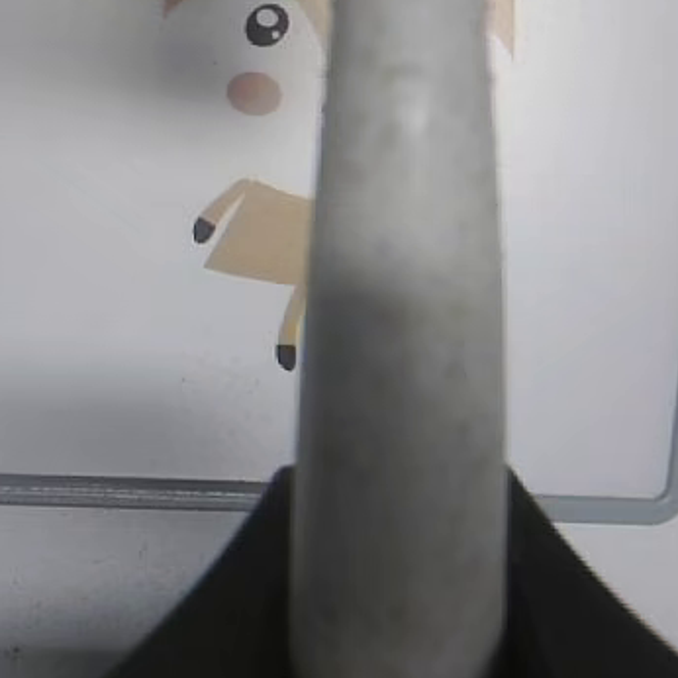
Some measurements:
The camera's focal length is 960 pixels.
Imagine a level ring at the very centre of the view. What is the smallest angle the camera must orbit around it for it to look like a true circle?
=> 9°
